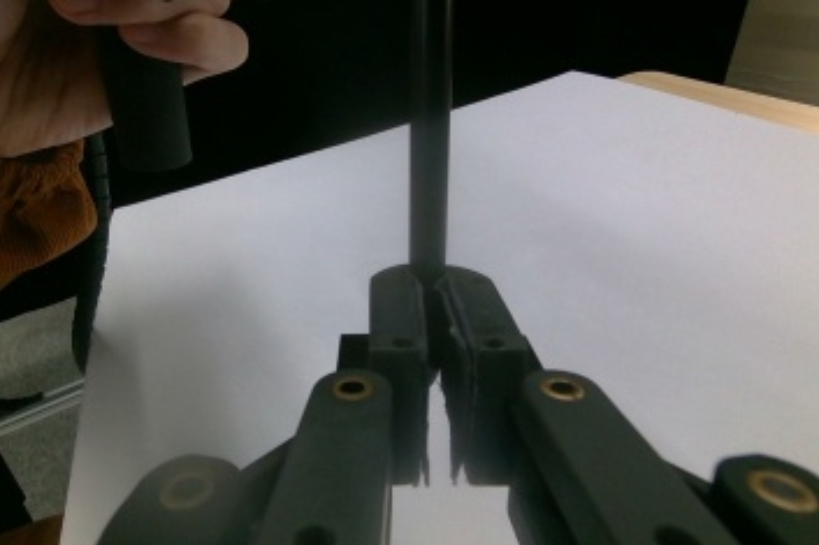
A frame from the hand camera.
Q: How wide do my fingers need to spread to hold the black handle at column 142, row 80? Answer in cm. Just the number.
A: 2.4
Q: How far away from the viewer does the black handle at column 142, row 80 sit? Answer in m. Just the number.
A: 0.162
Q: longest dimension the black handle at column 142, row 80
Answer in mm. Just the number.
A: 38
